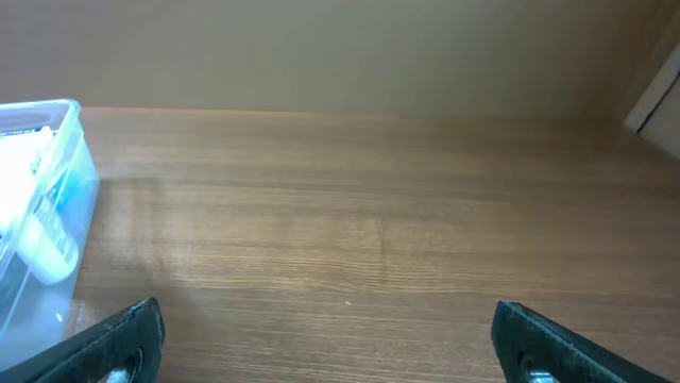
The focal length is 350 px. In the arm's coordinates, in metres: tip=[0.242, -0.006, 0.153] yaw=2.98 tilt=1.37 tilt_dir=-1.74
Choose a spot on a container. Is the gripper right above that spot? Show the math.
Container: pixel (48, 171)
Where the gripper would land: below the image
Offset right in the image ≈ -0.224 m
Offset up in the image ≈ 0.166 m
Image right, in the arm's axes = (cos(yaw), sin(yaw)) = (cos(2.98), sin(2.98)) = (-0.987, 0.161)
Image up, in the arm's axes = (-sin(yaw), cos(yaw)) = (-0.161, -0.987)
Move = offset right × image right + offset up × image up = -0.224 × (-0.987, 0.161) + 0.166 × (-0.161, -0.987) = (0.194, -0.200) m
Goal = tip + move = (0.242, -0.006) + (0.194, -0.200) = (0.436, -0.206) m
Distance to move = √(0.194² + (-0.200)²) = 0.279 m
Lined up (within 0.02 m)? 0.279 ≥ 0.02, so no
